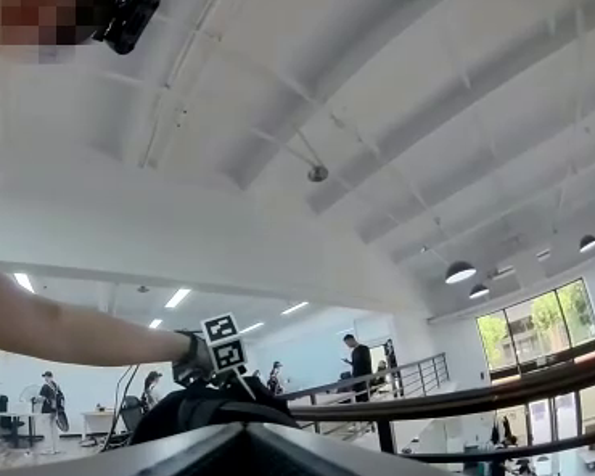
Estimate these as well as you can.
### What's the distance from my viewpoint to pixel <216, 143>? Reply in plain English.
The z-distance from the camera to pixel <216, 143> is 8.3 ft.

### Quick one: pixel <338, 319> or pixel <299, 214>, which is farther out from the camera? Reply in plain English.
Of the pair pixel <299, 214> and pixel <338, 319>, the one farther out is pixel <338, 319>.

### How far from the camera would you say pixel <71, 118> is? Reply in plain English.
The range from the camera to pixel <71, 118> is 5.2 ft.

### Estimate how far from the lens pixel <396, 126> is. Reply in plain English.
Pixel <396, 126> sits 9.6 ft from the camera.

